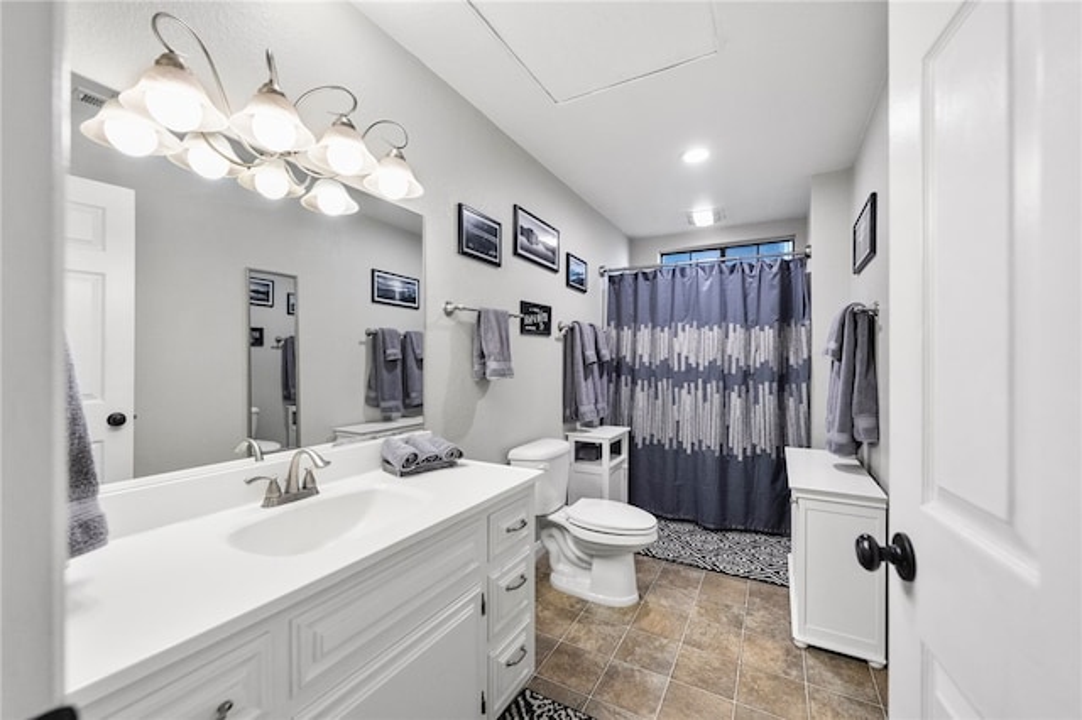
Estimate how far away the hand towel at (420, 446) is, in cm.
154.8
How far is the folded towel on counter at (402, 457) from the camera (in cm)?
149.3
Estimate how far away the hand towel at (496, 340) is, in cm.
201.0
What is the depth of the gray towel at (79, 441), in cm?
71.1
